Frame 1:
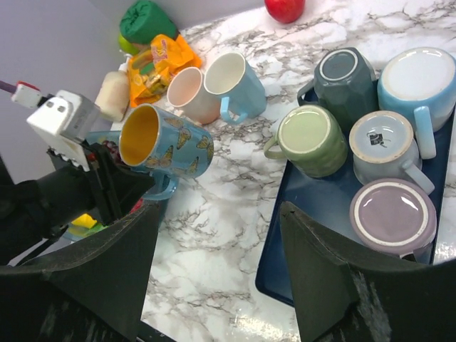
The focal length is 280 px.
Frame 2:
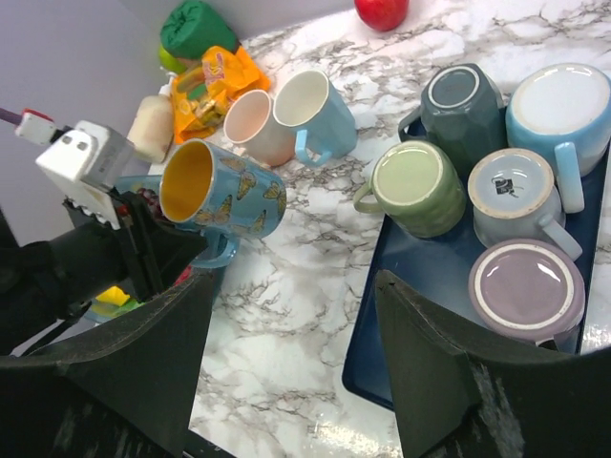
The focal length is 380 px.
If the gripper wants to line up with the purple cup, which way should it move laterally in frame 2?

Right.

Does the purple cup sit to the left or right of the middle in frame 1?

Right.

